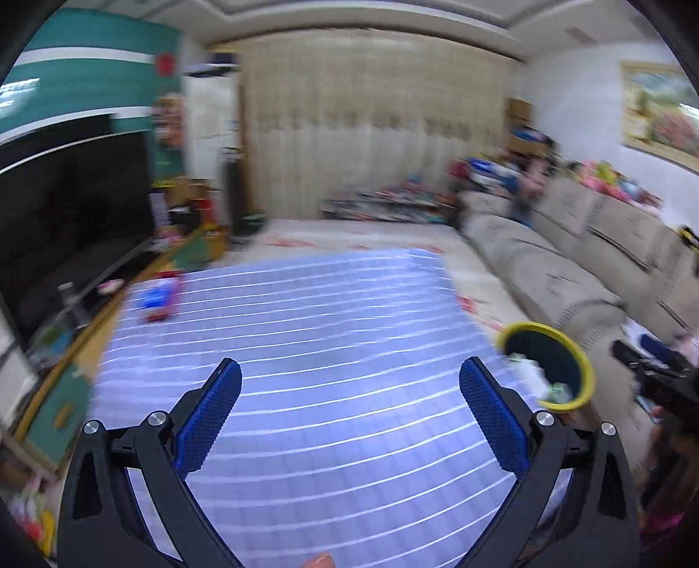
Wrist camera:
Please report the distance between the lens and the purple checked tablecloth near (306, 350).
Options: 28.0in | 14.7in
14.7in
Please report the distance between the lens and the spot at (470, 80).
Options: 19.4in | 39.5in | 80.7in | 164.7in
80.7in
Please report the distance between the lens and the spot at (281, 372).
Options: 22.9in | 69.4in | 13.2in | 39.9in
13.2in
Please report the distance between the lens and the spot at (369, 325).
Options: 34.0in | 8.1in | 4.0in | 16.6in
16.6in
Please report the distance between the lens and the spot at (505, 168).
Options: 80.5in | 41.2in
80.5in
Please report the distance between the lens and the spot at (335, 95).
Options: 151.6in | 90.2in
90.2in
